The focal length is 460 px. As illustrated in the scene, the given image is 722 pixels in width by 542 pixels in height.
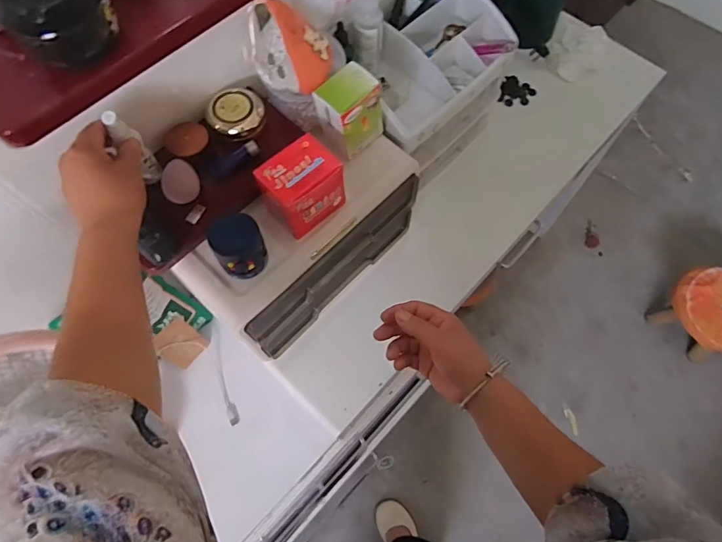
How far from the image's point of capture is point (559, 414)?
1.35 metres

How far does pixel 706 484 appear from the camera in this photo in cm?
127.5

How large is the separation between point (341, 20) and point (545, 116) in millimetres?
528

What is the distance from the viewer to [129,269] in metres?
0.41

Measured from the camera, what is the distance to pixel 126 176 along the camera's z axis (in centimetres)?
46.1

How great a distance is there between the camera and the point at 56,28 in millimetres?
320

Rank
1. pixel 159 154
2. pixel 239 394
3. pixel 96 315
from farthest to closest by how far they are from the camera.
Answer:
pixel 239 394, pixel 159 154, pixel 96 315

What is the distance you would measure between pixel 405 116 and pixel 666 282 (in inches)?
51.48

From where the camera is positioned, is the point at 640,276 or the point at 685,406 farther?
the point at 640,276

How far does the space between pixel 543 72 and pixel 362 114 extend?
1.842 ft

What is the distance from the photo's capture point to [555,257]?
4.890ft

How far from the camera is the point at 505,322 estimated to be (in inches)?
57.99

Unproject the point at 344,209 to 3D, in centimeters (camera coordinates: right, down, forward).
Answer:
(-2.0, -7.9, 60.2)

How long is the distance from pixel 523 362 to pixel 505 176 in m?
0.66

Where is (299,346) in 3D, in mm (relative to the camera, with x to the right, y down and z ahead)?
(-95, 118, 737)

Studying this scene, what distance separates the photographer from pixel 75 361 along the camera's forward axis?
35.1cm

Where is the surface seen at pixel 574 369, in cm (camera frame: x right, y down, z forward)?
(63.9, 29.5, 136.4)

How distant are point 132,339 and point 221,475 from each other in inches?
21.46

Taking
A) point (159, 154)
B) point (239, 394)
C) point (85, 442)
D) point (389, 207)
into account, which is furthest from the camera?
point (239, 394)

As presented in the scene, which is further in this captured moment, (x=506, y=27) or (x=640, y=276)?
(x=640, y=276)

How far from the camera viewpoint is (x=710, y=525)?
37.9cm

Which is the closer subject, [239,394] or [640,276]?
[239,394]

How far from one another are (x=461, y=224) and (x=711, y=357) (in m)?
0.90
